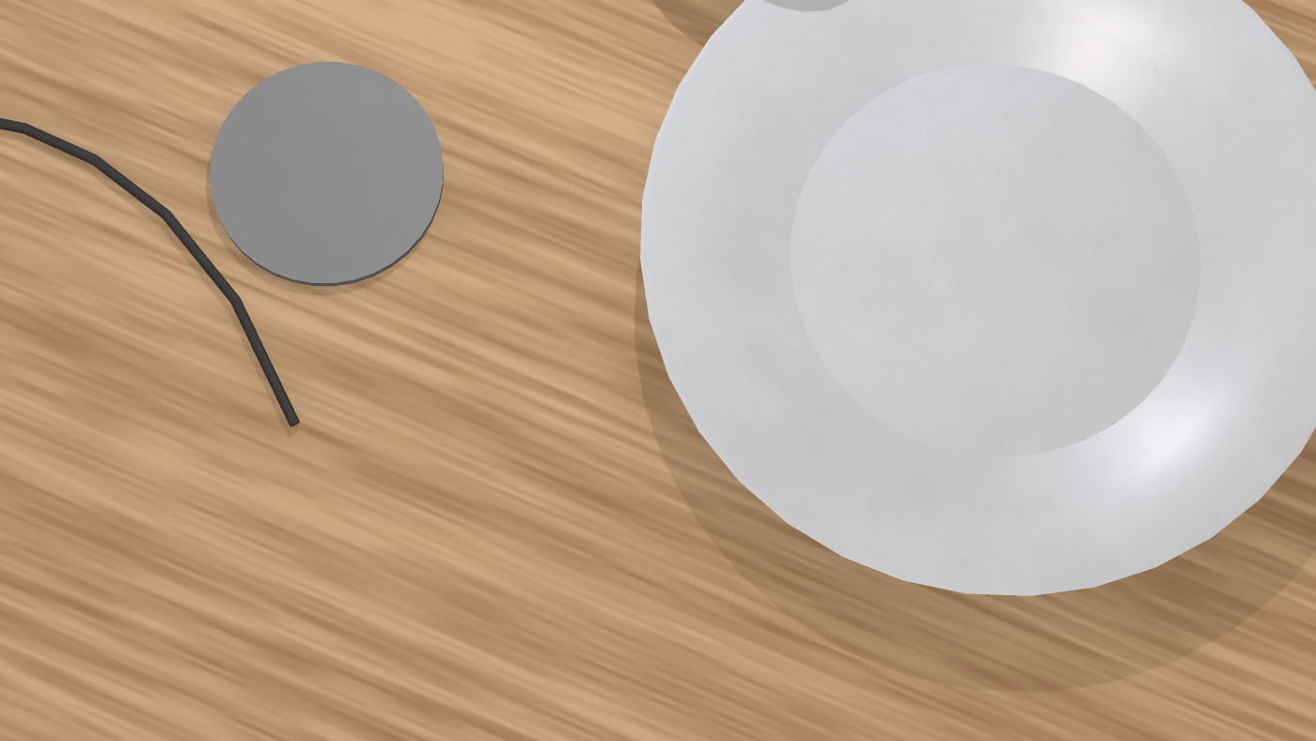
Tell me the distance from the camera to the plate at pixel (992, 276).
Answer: ~1.31 metres
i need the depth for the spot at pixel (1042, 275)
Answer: ~1.31 metres
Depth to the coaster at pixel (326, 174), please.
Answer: ~1.32 metres
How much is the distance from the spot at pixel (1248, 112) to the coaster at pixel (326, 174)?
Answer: ~0.35 metres
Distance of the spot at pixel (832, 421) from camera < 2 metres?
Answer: yes
